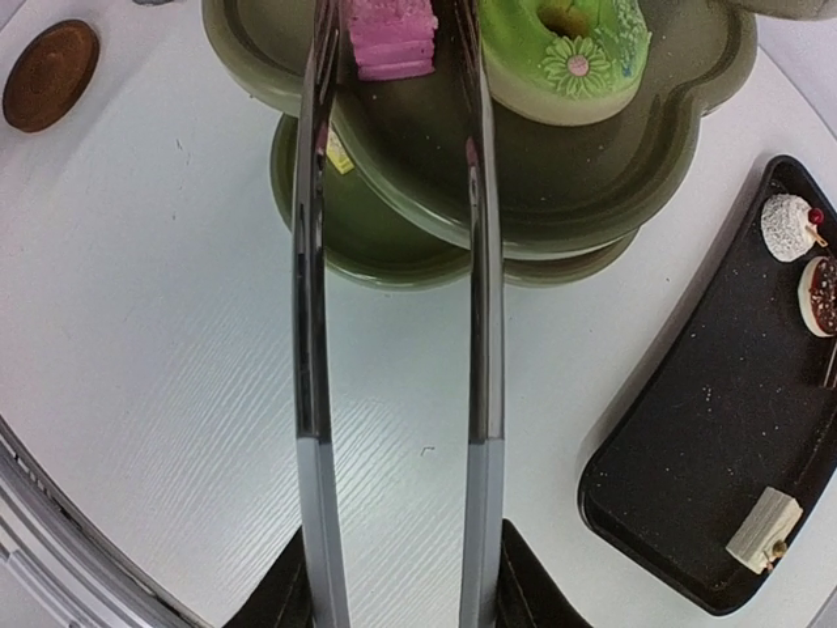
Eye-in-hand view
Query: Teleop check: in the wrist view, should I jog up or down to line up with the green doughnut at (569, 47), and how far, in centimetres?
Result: up: 11.0 cm
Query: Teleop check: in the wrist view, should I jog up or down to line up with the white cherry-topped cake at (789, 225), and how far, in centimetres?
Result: up: 3.5 cm
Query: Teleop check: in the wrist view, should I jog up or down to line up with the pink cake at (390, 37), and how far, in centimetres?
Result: up: 11.1 cm
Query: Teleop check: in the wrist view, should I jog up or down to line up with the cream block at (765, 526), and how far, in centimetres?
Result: down: 17.9 cm
